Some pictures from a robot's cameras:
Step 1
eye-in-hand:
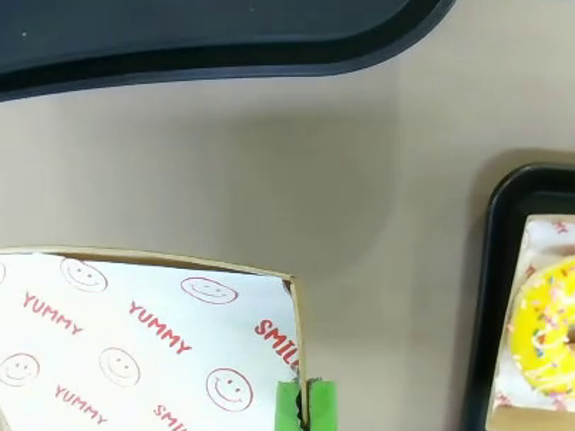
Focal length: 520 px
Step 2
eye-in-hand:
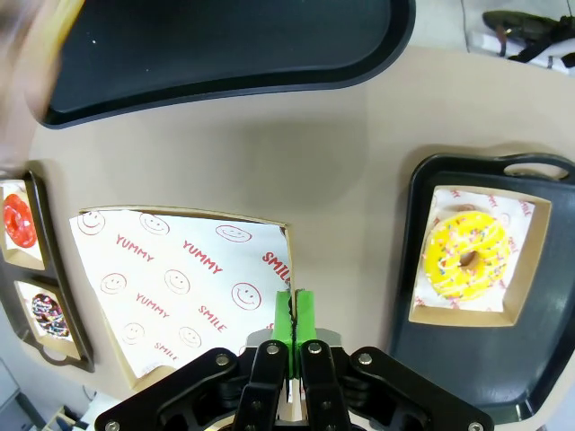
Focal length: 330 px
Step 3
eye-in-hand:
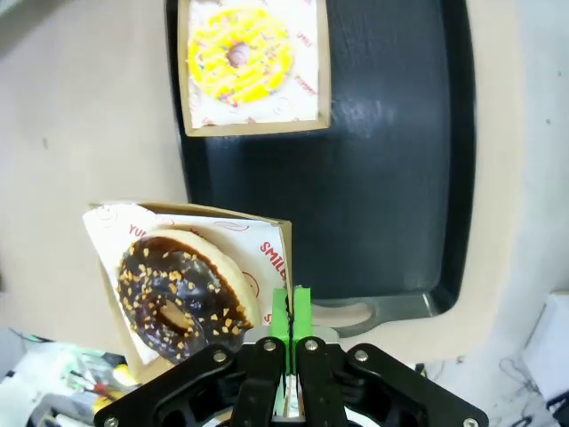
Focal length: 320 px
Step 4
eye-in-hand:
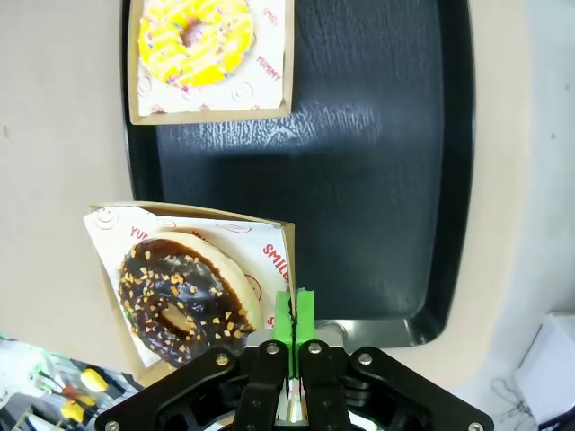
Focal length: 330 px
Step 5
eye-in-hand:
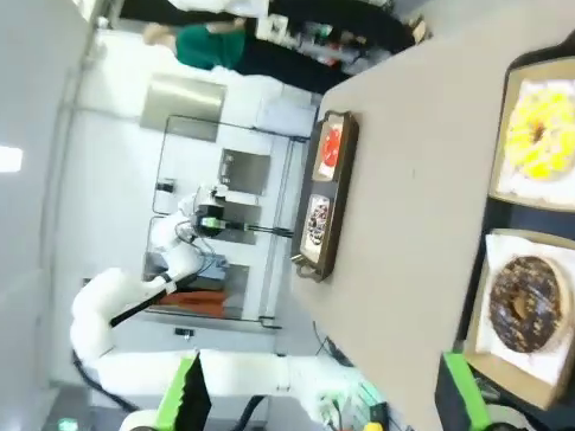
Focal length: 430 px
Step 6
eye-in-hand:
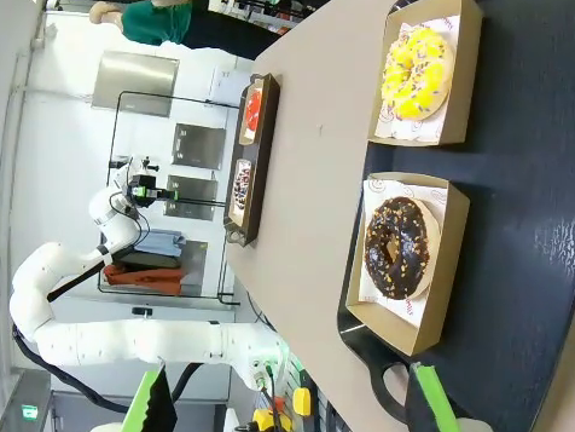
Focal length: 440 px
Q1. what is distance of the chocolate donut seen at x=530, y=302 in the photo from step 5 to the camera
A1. 13 in.

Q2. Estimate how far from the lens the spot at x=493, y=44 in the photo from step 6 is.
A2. 13 in.

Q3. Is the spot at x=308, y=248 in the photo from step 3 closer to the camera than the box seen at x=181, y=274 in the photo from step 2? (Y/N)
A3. N.

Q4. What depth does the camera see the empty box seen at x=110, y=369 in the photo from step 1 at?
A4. 6 in.

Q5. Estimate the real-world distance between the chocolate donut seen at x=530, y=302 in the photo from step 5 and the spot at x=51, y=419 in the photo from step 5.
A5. 189 in.

